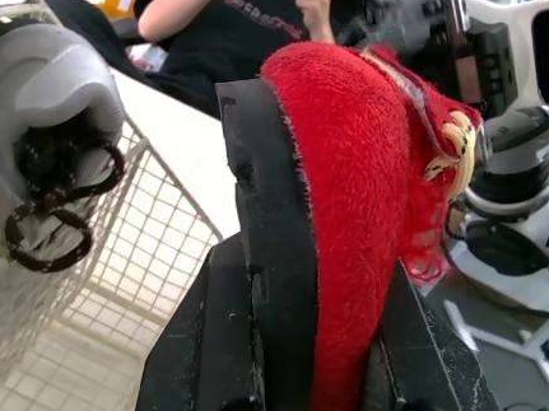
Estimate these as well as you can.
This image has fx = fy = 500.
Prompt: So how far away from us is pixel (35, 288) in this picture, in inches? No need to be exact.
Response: The z-distance from the camera to pixel (35, 288) is 10 inches.

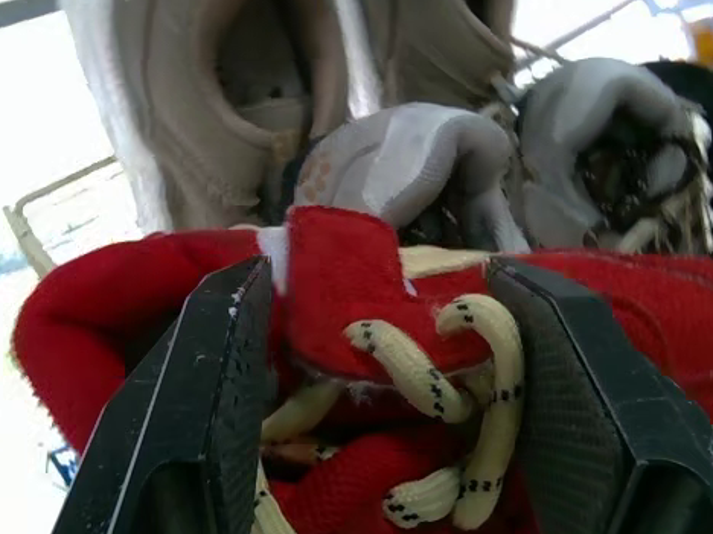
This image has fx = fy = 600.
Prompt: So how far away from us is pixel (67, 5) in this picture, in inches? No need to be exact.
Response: The z-distance from the camera to pixel (67, 5) is 8 inches.

